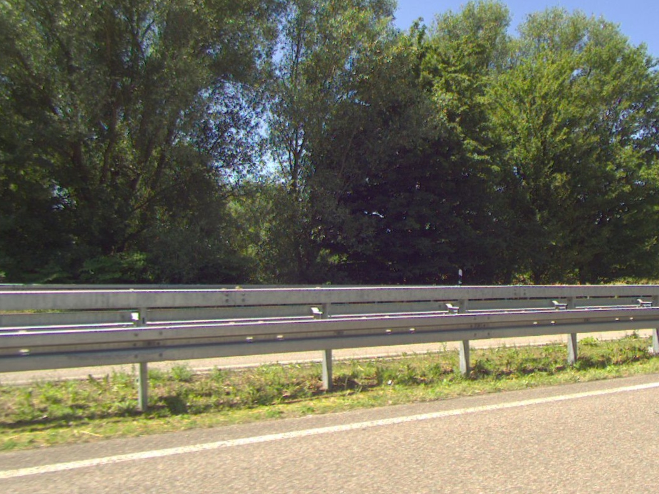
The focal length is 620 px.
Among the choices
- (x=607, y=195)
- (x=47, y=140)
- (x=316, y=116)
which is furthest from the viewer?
(x=607, y=195)

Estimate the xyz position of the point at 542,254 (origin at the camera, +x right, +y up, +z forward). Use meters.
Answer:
(10.91, -0.35, 31.13)

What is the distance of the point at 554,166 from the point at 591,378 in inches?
1137

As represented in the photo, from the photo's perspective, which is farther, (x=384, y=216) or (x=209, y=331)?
(x=384, y=216)

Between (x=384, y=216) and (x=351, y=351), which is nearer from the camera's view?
(x=351, y=351)

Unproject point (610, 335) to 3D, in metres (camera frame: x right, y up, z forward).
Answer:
(4.83, -1.46, 10.41)

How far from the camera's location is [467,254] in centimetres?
2807

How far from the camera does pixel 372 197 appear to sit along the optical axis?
26836 millimetres

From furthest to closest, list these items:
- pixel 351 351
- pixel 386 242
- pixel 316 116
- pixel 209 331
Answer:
pixel 386 242
pixel 316 116
pixel 351 351
pixel 209 331

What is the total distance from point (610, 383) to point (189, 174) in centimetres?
2064

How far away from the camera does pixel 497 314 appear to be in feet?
25.6

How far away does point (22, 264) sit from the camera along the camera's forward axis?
19.3 meters

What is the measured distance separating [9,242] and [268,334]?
642 inches

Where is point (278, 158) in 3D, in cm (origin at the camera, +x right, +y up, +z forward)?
(-199, 331, 2414)

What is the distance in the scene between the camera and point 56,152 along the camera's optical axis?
23988mm

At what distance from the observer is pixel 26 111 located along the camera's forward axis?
23.2 meters

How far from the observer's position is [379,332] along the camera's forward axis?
273 inches

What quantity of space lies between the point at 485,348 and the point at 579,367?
1490 mm

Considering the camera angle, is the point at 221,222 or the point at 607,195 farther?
the point at 607,195

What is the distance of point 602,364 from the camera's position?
309 inches

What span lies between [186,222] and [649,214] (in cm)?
2411

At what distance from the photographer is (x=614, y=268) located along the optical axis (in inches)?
1275

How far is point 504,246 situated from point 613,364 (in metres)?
24.0
